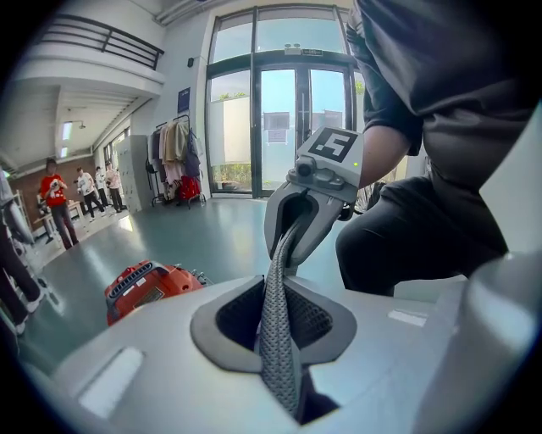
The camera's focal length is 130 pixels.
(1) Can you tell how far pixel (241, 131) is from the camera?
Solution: roughly 1718 millimeters
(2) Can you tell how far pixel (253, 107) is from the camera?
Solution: roughly 1510 millimeters
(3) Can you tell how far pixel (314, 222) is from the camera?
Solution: roughly 142 millimeters
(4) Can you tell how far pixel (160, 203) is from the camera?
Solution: roughly 1835 millimeters
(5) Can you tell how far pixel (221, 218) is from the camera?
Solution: roughly 1388 millimeters
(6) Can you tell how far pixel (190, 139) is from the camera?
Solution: roughly 1420 millimeters
